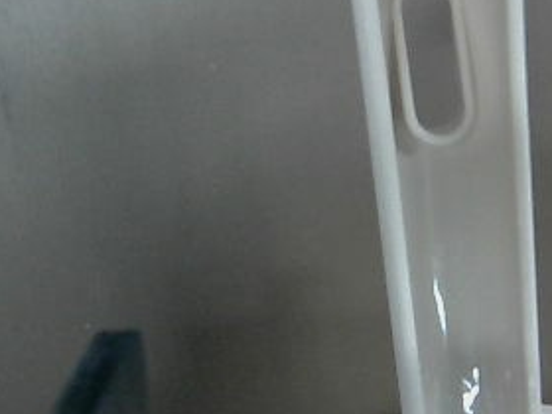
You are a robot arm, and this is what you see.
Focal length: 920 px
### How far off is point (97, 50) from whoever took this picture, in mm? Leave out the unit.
258

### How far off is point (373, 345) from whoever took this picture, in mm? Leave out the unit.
272

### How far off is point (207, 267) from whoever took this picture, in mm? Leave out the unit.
268

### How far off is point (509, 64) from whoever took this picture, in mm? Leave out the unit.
257

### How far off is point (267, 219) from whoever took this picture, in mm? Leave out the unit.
266

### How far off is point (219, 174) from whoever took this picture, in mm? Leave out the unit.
264

